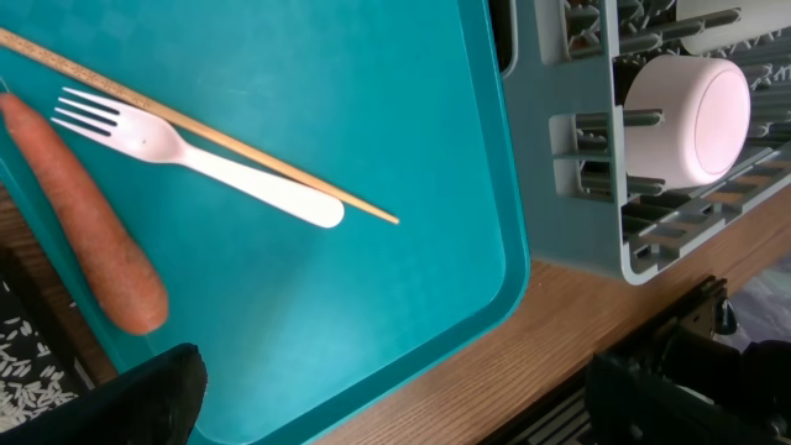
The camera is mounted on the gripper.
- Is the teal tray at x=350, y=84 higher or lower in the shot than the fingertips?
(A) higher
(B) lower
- (A) higher
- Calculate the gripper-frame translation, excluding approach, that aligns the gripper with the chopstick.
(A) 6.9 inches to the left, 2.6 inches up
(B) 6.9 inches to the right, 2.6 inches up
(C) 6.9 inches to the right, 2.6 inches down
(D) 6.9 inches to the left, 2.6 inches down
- (A) 6.9 inches to the left, 2.6 inches up
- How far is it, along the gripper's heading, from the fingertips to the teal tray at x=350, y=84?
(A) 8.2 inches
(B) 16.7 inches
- (A) 8.2 inches
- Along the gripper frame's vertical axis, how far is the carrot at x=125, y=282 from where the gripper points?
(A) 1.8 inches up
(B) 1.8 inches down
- (B) 1.8 inches down
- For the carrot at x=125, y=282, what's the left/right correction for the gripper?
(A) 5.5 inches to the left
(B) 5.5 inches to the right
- (A) 5.5 inches to the left
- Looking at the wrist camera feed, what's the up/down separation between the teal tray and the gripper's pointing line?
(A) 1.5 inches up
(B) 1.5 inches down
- (A) 1.5 inches up
